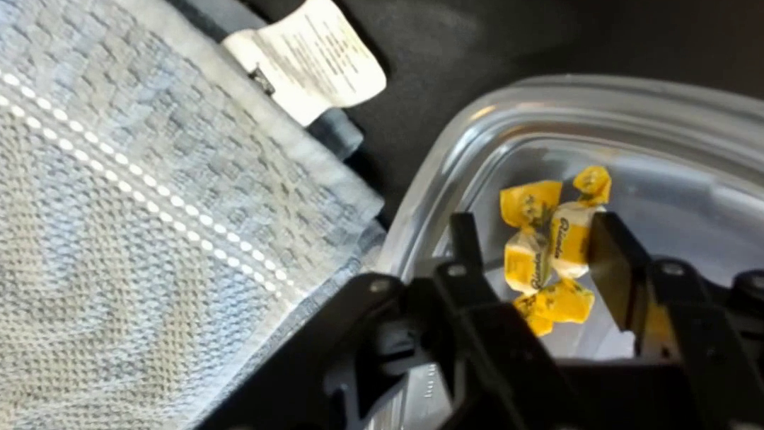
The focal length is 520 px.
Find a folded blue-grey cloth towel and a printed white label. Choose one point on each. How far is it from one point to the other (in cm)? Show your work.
Folded blue-grey cloth towel: at (131, 229), depth ≈ 18.6 cm
Printed white label: at (315, 59), depth ≈ 16.3 cm
Gap in the image plane ≈ 9.0 cm
Depth gap = 18.6 - 16.3 = 2.3 cm
Distance = √(gap in the image plane² + depth gap²) = √(9.0² + 2.3²) = 9.3 cm
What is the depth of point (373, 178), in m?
0.19
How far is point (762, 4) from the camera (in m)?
0.16
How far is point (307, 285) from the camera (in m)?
0.19
